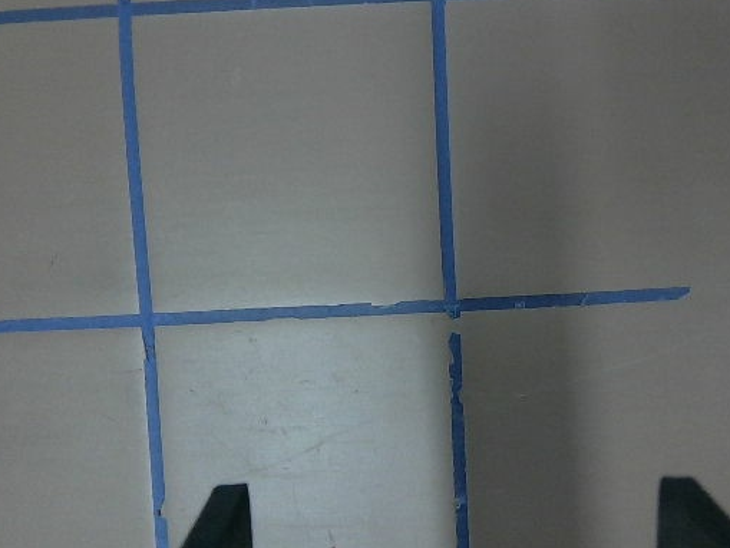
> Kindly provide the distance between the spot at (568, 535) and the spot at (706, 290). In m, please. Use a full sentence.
The Euclidean distance from the spot at (568, 535) to the spot at (706, 290) measures 0.223 m.
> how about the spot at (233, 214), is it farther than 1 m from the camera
nope
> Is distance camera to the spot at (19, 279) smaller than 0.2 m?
nope
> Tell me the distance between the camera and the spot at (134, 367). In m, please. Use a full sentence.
The estimated depth of the spot at (134, 367) from the camera is 0.538 m.
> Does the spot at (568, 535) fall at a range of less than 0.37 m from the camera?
nope
